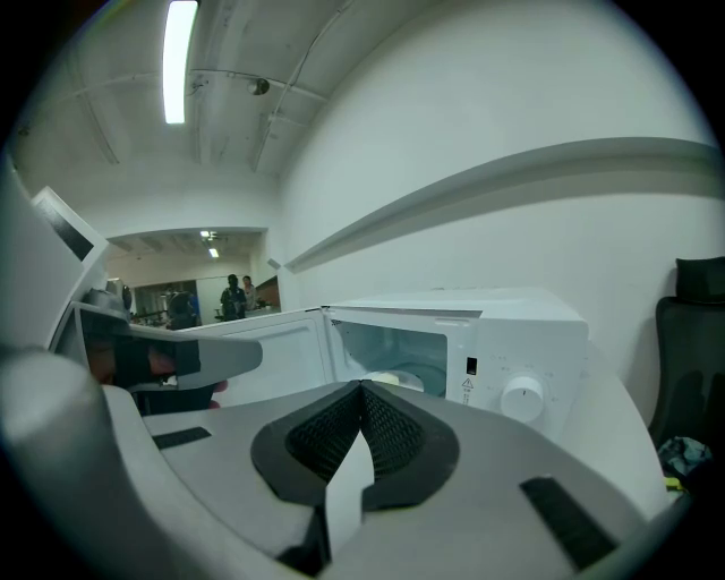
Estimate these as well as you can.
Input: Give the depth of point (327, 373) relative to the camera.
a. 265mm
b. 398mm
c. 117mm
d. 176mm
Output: b. 398mm
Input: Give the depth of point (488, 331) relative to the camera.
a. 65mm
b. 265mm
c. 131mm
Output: c. 131mm
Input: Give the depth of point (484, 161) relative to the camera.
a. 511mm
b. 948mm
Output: a. 511mm
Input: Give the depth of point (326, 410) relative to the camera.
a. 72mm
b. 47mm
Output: a. 72mm
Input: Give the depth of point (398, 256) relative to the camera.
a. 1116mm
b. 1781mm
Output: a. 1116mm
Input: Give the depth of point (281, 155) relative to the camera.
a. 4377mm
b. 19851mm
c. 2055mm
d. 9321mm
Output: c. 2055mm
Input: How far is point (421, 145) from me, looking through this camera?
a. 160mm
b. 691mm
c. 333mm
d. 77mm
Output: b. 691mm
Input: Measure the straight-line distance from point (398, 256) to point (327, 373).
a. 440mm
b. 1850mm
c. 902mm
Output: c. 902mm
